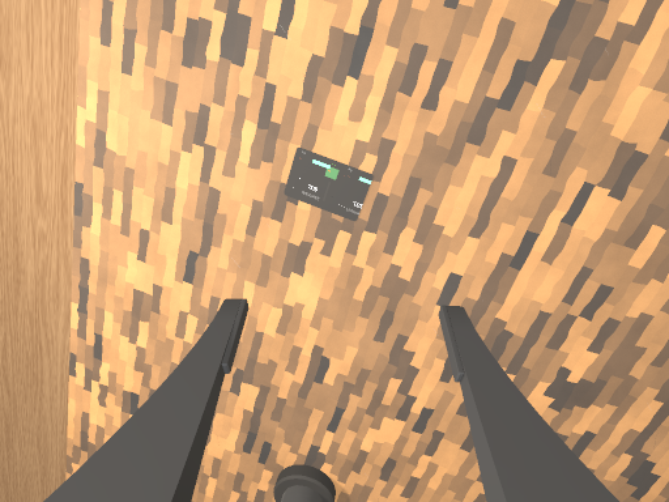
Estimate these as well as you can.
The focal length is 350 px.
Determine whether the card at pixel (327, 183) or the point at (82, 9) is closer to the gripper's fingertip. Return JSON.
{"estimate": "card at pixel (327, 183)"}
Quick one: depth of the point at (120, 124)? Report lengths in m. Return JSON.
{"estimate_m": 0.396}
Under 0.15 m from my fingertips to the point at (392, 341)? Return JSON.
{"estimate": false}
